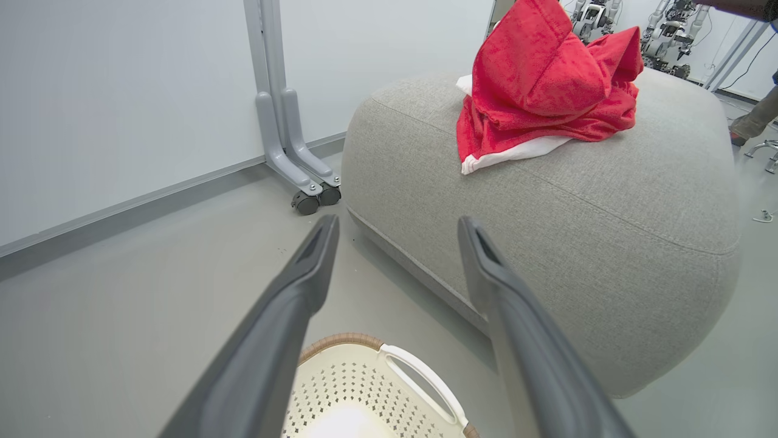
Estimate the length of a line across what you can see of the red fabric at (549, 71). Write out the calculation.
True span ≈ 19.3 cm
Edge pixels: (473, 83), (641, 58)
Span in the image = √((641 − 473)² + (83 − 58)²) = 170 px
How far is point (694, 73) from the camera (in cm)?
274.2
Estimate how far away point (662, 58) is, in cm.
275.6
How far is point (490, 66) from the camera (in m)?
0.33
